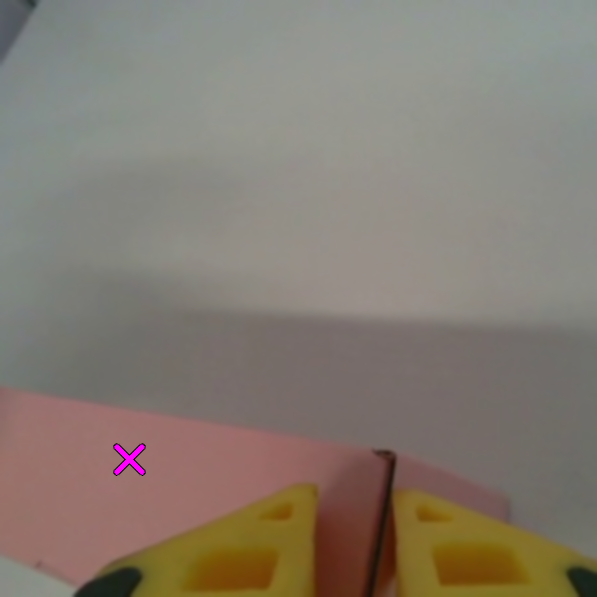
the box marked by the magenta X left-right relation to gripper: left
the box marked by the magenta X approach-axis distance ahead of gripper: 1.0 in
